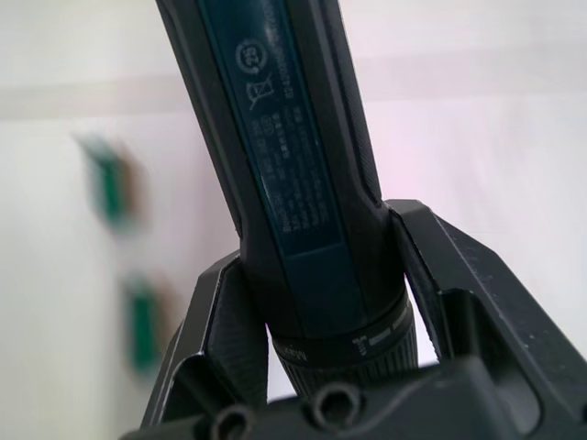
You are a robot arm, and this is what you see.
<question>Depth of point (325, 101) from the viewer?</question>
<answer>6.3 centimetres.</answer>
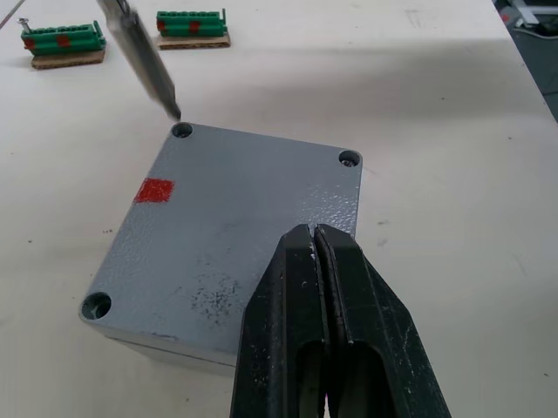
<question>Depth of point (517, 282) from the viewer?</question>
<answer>15.7 centimetres.</answer>
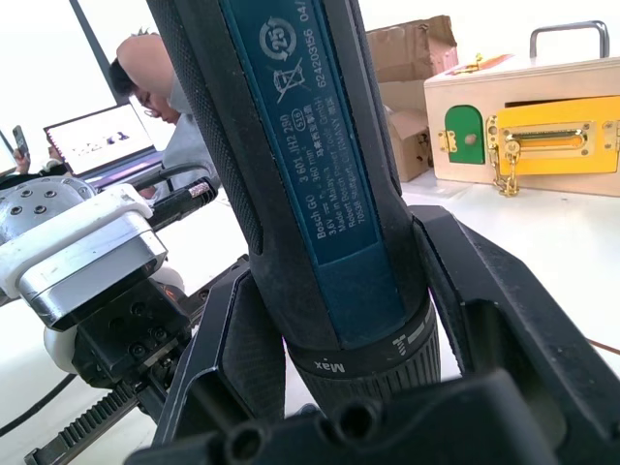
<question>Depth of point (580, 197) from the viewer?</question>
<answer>37.3 centimetres.</answer>
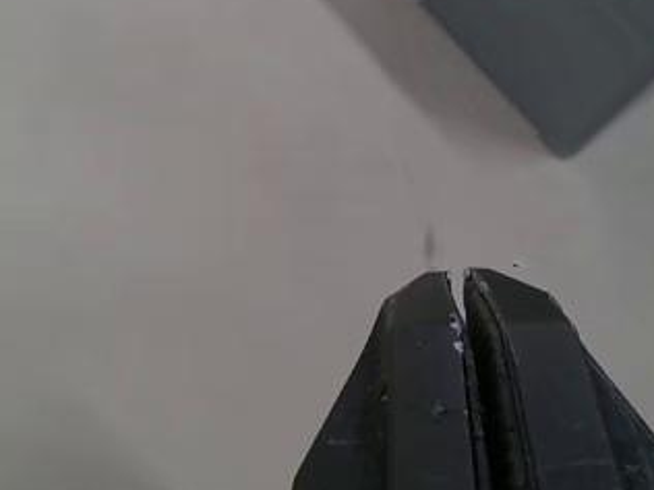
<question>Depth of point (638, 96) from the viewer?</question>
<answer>18.9 centimetres.</answer>
